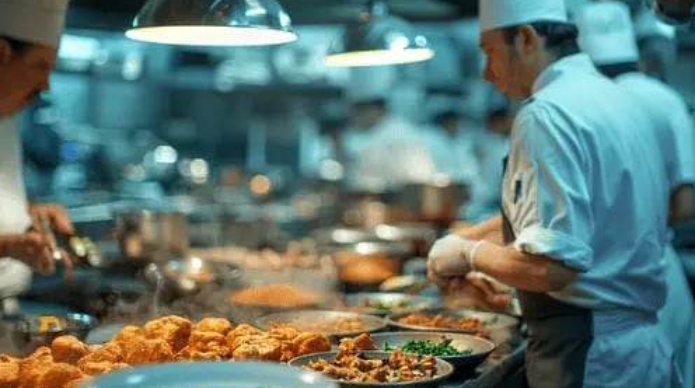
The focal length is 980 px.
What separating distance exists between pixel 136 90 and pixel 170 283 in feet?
26.3

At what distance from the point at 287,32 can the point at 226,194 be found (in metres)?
5.34

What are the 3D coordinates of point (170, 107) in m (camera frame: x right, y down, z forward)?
(-2.14, -1.05, 11.79)

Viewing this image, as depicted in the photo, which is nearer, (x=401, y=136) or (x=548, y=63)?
(x=548, y=63)

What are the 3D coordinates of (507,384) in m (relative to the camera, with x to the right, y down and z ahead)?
(0.60, 0.71, 3.65)

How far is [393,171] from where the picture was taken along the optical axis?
29.9 feet

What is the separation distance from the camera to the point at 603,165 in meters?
2.96

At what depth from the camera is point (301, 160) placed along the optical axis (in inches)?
486

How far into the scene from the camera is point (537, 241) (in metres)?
2.80

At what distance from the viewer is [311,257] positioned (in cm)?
501

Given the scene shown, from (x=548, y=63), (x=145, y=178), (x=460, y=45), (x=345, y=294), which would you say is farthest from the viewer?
(x=460, y=45)

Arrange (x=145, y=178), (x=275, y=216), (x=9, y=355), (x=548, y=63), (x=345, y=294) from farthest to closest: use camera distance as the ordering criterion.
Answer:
1. (x=145, y=178)
2. (x=275, y=216)
3. (x=345, y=294)
4. (x=548, y=63)
5. (x=9, y=355)

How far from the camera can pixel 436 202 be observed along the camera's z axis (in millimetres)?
6330

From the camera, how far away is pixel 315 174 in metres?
11.7

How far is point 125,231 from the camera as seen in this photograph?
4.62m

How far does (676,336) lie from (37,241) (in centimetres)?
281

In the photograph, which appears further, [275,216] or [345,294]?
[275,216]

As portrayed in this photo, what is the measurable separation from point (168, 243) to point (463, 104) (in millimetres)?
7473

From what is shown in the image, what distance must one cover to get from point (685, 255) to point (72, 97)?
706 centimetres

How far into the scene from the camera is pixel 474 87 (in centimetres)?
1185

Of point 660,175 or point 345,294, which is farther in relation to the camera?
point 345,294

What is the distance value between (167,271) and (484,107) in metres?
8.48

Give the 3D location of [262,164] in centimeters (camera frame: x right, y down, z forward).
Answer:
(-106, -37, 1222)
